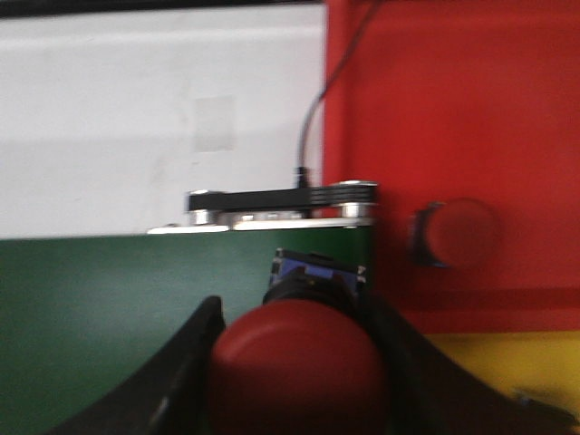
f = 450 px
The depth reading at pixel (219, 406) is nine centimetres.
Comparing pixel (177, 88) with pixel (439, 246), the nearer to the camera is pixel (439, 246).
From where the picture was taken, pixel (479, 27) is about thirty-three centimetres away.
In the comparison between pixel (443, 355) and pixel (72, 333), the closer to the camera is pixel (443, 355).
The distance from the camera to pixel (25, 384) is twenty-five centimetres.
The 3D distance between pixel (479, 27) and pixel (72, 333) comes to thirty-four centimetres.
